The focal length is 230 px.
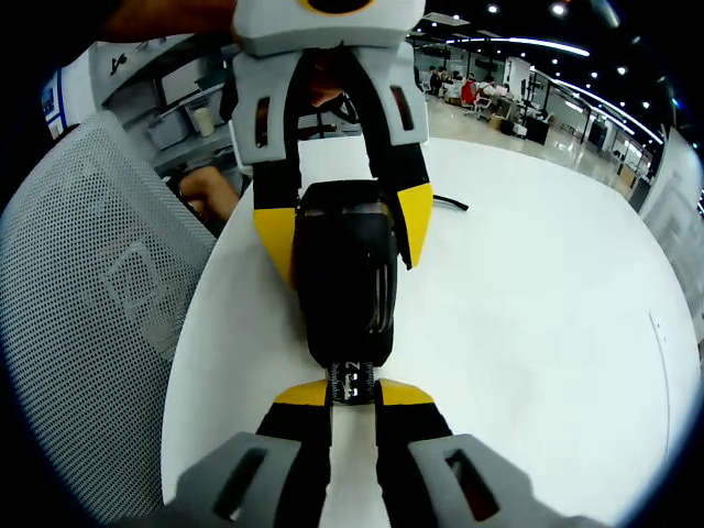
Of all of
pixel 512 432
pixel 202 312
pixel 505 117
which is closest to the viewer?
pixel 512 432

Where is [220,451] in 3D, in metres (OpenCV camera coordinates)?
(-0.041, 0.054, 0.046)

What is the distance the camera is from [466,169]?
0.980 feet

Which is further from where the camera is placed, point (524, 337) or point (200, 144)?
point (200, 144)

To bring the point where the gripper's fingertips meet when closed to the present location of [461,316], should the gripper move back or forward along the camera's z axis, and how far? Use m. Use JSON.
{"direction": "forward", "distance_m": 0.025}

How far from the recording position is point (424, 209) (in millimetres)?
119

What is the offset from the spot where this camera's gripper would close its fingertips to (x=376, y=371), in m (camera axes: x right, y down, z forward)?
(0.009, -0.003, 0.005)

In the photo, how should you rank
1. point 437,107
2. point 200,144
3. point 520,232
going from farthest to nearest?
point 437,107, point 200,144, point 520,232

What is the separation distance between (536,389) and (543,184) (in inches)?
14.81

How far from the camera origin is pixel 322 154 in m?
0.333

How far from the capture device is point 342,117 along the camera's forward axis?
2.418ft

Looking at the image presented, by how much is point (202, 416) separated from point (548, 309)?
0.275m

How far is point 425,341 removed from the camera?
14.0 centimetres

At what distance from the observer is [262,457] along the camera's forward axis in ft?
0.162

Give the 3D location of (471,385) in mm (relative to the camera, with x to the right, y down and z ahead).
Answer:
(72, 70, 119)

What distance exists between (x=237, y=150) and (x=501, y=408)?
0.686 ft

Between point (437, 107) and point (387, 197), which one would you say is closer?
point (387, 197)

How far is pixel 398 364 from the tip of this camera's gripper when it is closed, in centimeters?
2.4

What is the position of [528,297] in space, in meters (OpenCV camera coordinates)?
(0.146, 0.021, 0.156)

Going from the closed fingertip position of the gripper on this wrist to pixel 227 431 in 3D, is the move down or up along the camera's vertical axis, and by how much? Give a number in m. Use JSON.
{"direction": "down", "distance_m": 0.036}

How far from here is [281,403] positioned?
0.263 feet

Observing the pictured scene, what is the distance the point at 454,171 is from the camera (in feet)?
0.963

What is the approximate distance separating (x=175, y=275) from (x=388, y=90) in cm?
22.1

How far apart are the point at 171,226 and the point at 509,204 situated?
0.386 metres

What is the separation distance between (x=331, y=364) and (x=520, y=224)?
24.9 centimetres

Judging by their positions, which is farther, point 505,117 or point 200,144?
point 505,117

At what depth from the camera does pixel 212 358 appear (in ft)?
0.439
